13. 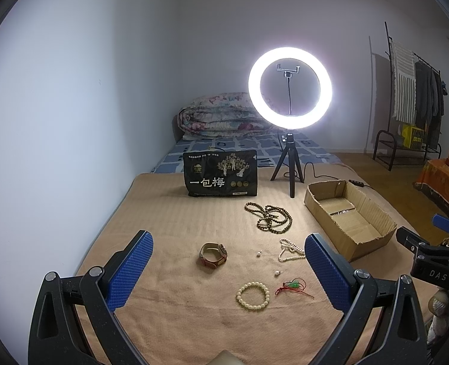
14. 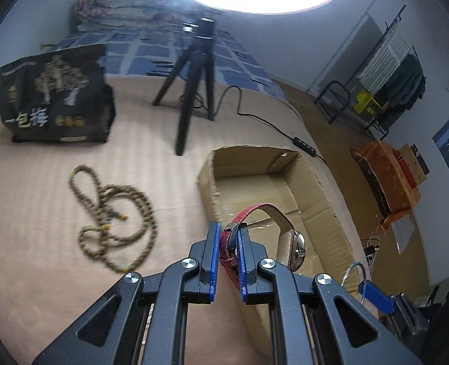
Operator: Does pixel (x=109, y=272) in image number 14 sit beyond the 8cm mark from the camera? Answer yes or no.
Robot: yes
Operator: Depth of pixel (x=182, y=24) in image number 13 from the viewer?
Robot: 122.9cm
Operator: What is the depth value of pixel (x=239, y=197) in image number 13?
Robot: 58.5cm
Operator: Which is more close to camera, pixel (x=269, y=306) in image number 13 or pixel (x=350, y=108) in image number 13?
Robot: pixel (x=269, y=306) in image number 13
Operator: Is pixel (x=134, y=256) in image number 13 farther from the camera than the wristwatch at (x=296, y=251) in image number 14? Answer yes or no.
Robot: no
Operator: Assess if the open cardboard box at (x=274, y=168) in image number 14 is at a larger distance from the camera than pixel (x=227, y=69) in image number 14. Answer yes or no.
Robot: no
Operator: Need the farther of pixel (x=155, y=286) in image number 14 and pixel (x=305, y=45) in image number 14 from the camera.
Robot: pixel (x=305, y=45) in image number 14
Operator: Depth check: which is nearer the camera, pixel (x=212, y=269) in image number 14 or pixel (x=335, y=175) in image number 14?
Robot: pixel (x=212, y=269) in image number 14
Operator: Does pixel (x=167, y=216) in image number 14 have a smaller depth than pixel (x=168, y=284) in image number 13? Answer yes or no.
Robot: yes
